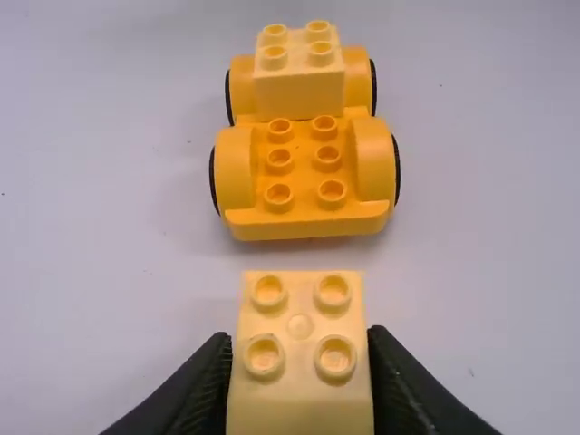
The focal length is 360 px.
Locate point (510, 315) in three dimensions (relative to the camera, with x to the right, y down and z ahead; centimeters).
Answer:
(6.5, 2.9, 10.7)

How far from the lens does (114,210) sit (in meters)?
0.141

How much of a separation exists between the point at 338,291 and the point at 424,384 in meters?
0.033

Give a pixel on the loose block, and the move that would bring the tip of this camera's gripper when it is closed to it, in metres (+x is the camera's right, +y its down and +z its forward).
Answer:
(300, 399), offset (0.000, 0.004, -0.018)

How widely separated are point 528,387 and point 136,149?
172 mm

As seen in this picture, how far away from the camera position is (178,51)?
0.215 meters

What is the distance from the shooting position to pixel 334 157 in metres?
0.121

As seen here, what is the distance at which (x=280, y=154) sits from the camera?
12.1 centimetres

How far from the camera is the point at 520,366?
0.098 meters

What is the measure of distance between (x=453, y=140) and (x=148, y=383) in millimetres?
148

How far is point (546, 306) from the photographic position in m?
0.108

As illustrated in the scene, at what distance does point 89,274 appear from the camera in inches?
4.90

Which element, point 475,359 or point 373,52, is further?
point 373,52

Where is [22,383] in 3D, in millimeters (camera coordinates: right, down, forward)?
(-81, 48, 103)

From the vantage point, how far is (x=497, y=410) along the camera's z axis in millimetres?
92

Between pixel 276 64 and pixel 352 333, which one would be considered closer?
pixel 352 333

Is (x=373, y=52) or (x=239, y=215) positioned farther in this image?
(x=373, y=52)

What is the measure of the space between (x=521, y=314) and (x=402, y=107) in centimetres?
10.6
